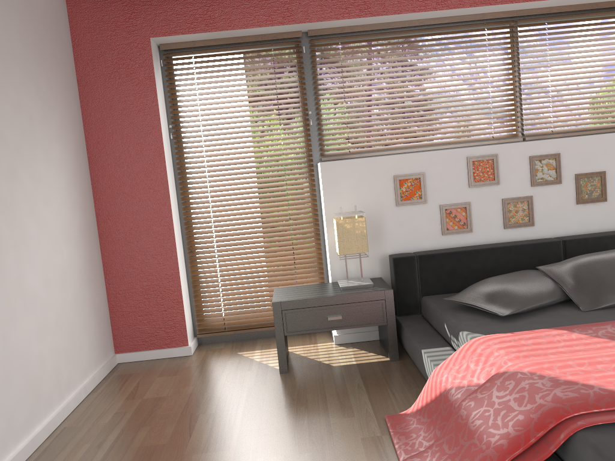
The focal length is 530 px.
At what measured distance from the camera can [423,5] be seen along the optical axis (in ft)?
11.3

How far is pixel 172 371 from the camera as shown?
3308 millimetres

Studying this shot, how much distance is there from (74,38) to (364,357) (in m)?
2.72

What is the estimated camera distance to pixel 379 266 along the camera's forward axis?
3.50 meters

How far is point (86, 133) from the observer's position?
346cm

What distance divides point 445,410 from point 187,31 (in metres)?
2.73

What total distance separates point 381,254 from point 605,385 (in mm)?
1900

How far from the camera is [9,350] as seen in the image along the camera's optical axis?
7.66 feet

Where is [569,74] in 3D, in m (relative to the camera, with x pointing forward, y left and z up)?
(3.69, -1.82, 1.08)

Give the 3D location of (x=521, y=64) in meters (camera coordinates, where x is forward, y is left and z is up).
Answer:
(3.74, -1.50, 1.17)

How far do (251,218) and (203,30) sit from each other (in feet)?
4.16

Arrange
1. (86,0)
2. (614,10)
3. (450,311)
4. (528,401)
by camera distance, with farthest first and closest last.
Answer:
(614,10), (86,0), (450,311), (528,401)

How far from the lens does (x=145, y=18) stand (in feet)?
11.2

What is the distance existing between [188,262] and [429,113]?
6.50 feet

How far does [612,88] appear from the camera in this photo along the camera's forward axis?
373 cm

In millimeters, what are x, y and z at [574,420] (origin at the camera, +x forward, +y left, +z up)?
(1561, -782, -557)

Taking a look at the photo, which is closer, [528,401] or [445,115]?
[528,401]

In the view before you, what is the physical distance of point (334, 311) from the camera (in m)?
3.07

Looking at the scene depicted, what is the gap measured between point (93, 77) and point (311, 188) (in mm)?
1596

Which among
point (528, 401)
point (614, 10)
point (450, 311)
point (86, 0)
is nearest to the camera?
point (528, 401)

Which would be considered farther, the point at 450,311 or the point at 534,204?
the point at 534,204

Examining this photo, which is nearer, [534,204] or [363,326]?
[363,326]

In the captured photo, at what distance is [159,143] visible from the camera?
3.48 metres
